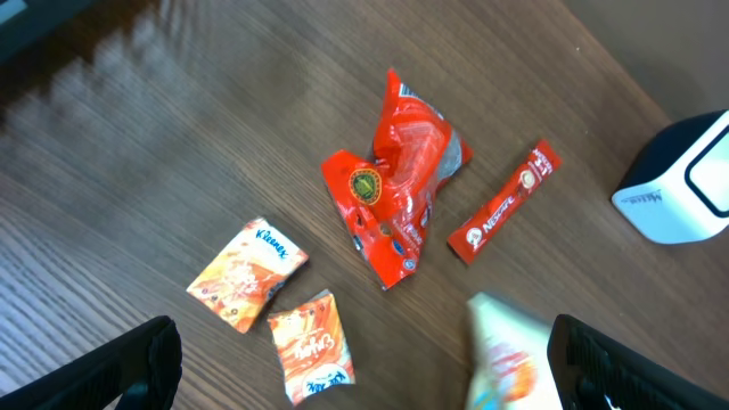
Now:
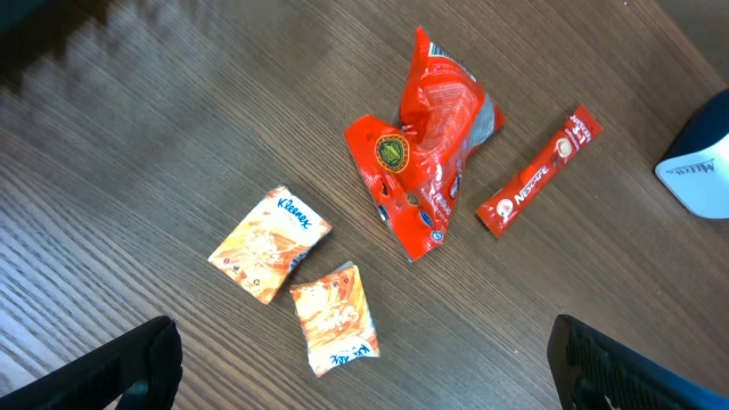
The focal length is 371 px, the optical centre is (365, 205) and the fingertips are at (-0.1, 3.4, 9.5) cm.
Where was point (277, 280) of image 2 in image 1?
[254, 309]
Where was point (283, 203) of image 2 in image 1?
[261, 234]
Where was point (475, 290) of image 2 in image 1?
[448, 316]
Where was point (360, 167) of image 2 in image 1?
[336, 199]
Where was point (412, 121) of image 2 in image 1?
[385, 155]
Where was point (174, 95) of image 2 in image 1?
[158, 130]
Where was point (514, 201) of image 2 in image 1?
[482, 229]
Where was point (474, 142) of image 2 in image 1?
[443, 175]
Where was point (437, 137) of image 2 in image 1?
[407, 171]
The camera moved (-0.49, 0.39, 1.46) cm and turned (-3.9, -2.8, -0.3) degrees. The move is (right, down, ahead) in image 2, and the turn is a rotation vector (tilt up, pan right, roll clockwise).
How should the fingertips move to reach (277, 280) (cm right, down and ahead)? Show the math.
Same point in image 1: (254, 309)
Lens distortion: small
With the camera's turn undone = (254, 309) rotated by (3.9, 2.8, 0.3) degrees = (275, 281)
Disparity in x = 275 − 277 = -2 px, too small to triangulate
Estimated depth ≈ 25.9 cm
Right of the camera = (x − centre x) × depth ÷ focal length = (277 − 365) × 25.9 ÷ 371 = -6.1 cm
Down from the camera = (y − centre y) × depth ÷ focal length = (280 − 205) × 25.9 ÷ 371 = 5.2 cm
Offset = (right, down, depth) − fingertips = (-6.1, 5.2, 25.9) − (-0.1, 3.4, 9.5) = (-6.0, 1.8, 16.4) cm
Would closing now pinch that exact spot? no
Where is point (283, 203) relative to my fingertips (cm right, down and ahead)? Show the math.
Same point in image 1: (261, 234)
Lens distortion: small
With the camera's turn undone = (261, 234) rotated by (3.9, 2.8, 0.3) degrees = (281, 208)
Disparity in y = 208 − 203 = 5 px, too small to triangulate
Estimated depth ≈ 25.9 cm
Right of the camera = (x − centre x) × depth ÷ focal length = (283 − 365) × 25.9 ÷ 371 = -5.7 cm
Down from the camera = (y − centre y) × depth ÷ focal length = (203 − 205) × 25.9 ÷ 371 = -0.1 cm
Offset = (right, down, depth) − fingertips = (-5.7, -0.1, 25.9) − (-0.1, 3.4, 9.5) = (-5.6, -3.5, 16.4) cm
Would closing now pinch that exact spot? no
